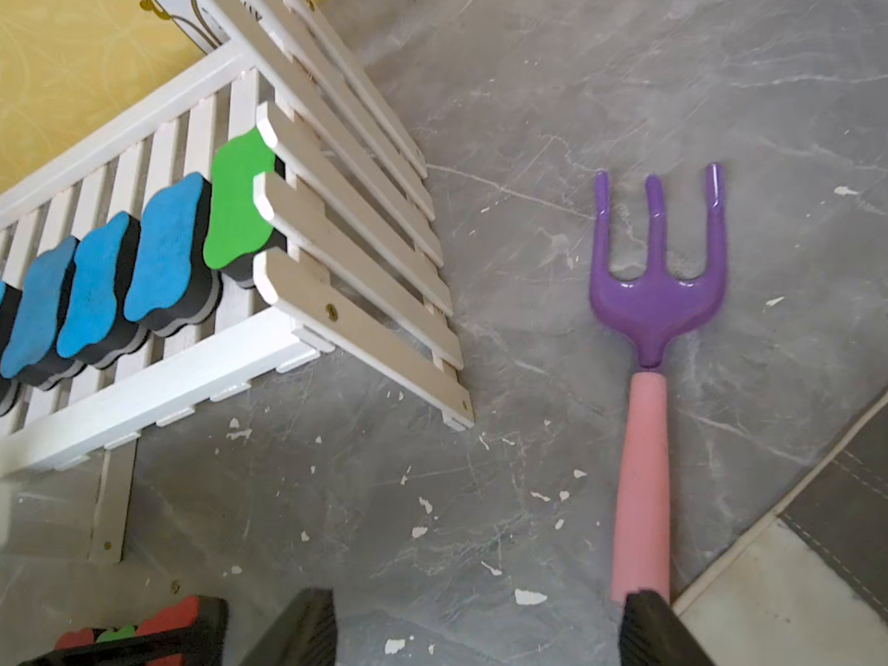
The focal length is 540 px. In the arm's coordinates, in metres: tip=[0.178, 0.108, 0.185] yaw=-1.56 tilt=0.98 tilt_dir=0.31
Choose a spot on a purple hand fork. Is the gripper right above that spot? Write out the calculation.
Purple hand fork: at (655, 305)
Spot straight below the gripper: (629, 604)
Gap right in the picture ≈ 0.030 m
Gap up in the picture ≈ 0.134 m
Picture right, in the arm's axes = (cos(yaw), sin(yaw)) = (cos(-1.56), sin(-1.56)) = (0.011, -1.000)
Picture up, in the arm's axes = (-sin(yaw), cos(yaw)) = (1.000, 0.011)
Move = gap right * picture right + gap up * picture up = 0.030 * (0.011, -1.000) + 0.134 * (1.000, 0.011) = (0.134, -0.029) m
New position = tip + move = (0.178, 0.108) + (0.134, -0.029) = (0.312, 0.079) m
Length of the move = sqrt(0.134^2 + (-0.029)^2) = 0.137 m
Lined up (within 0.02 m)? 0.137 >= 0.02, so no
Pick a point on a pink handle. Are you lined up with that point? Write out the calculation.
Pink handle: at (639, 556)
Spot straight below the gripper: (629, 604)
Gap right in the picture ≈ 0.009 m
Gap up in the picture ≈ 0.018 m
Picture right, in the arm's axes = (cos(yaw), sin(yaw)) = (cos(-1.56), sin(-1.56)) = (0.011, -1.000)
Picture up, in the arm's axes = (-sin(yaw), cos(yaw)) = (1.000, 0.011)
Move = gap right * picture right + gap up * picture up = 0.009 * (0.011, -1.000) + 0.018 * (1.000, 0.011) = (0.018, -0.009) m
New position = tip + move = (0.178, 0.108) + (0.018, -0.009) = (0.196, 0.099) m
Length of the move = sqrt(0.018^2 + (-0.009)^2) = 0.02012 m
Lined up (within 0.02 m)? 0.02012 >= 0.02, so no
